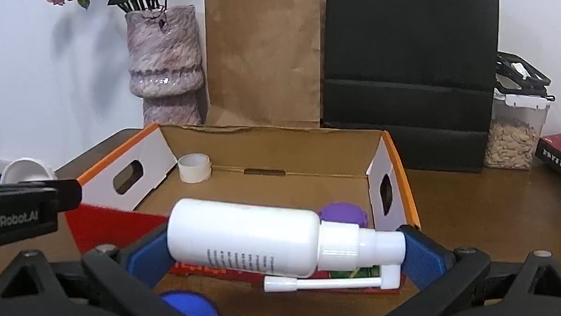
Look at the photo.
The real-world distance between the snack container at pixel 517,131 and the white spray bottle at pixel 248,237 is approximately 51 cm.
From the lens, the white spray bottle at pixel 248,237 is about 12 cm away.
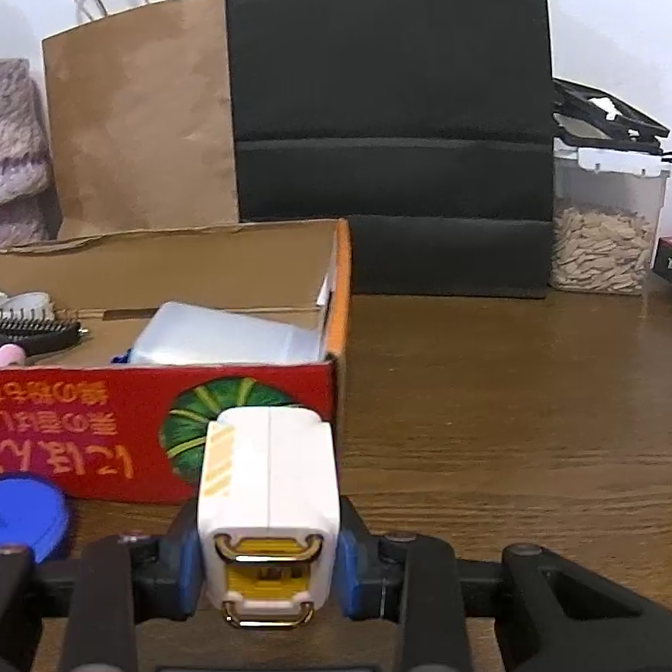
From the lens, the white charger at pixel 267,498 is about 12 cm away.
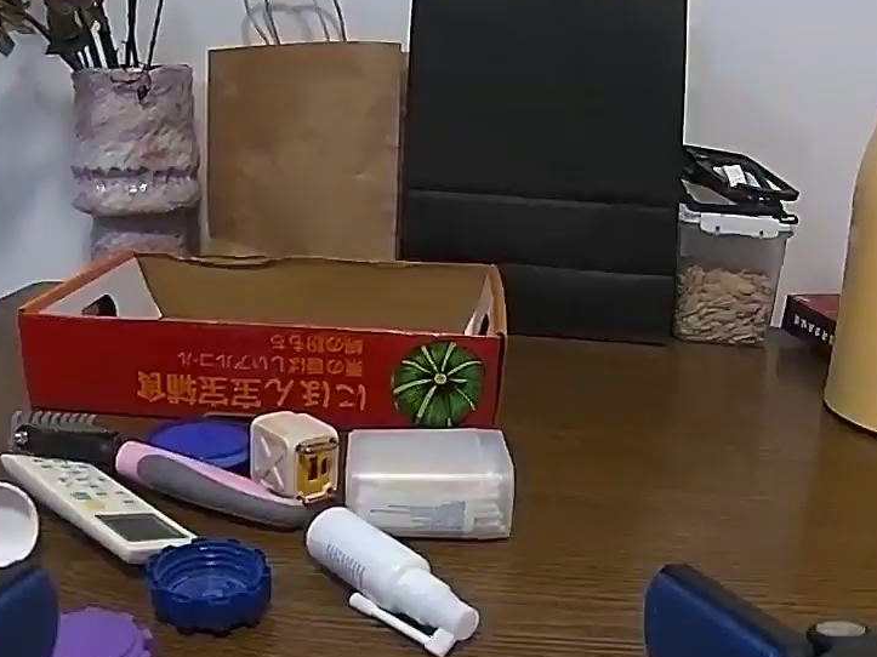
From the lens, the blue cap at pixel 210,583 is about 37 cm away.
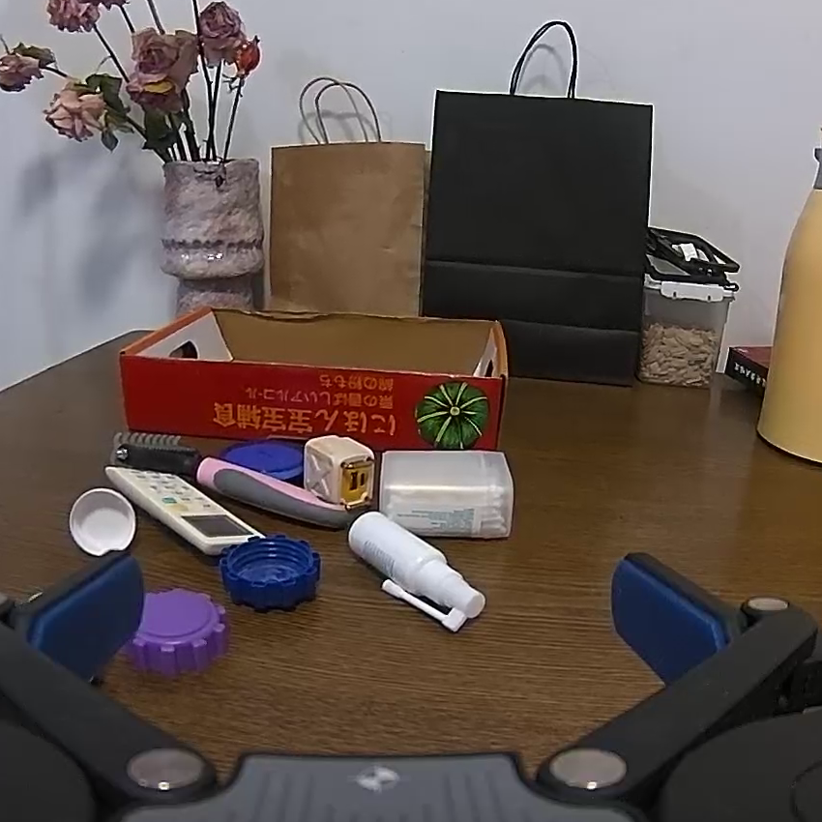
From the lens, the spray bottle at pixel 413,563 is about 38 cm away.
